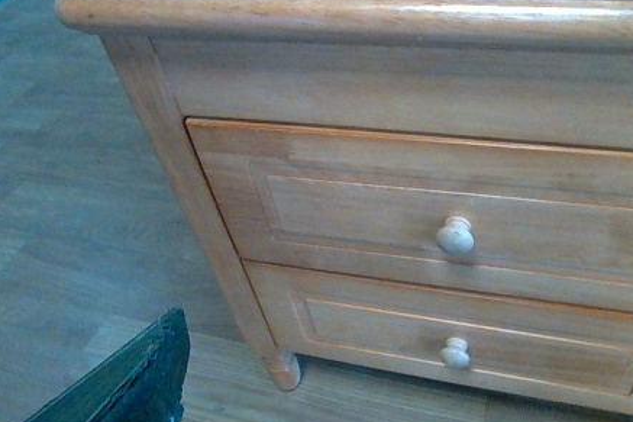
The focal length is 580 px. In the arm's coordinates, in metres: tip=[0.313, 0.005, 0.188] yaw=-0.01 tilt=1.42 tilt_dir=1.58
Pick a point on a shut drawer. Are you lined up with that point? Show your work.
Shut drawer: pixel (483, 219)
Going straight down, the gripper lands: below the image
Offset right in the image ≈ 0.046 m
Offset up in the image ≈ 0.226 m
Image right, in the arm's axes = (cos(yaw), sin(yaw)) = (cos(-0.01), sin(-0.01)) = (1.000, -0.010)
Image up, in the arm's axes = (-sin(yaw), cos(yaw)) = (0.010, 1.000)
Move = offset right × image right + offset up × image up = 0.046 × (1.000, -0.010) + 0.226 × (0.010, 1.000) = (0.048, 0.226) m
Goal = tip + move = (0.313, 0.005) + (0.048, 0.226) = (0.361, 0.231) m
Length of the move = √(0.048² + 0.226²) = 0.231 m
Lined up (within 0.02 m)? 0.231 ≥ 0.02, so no
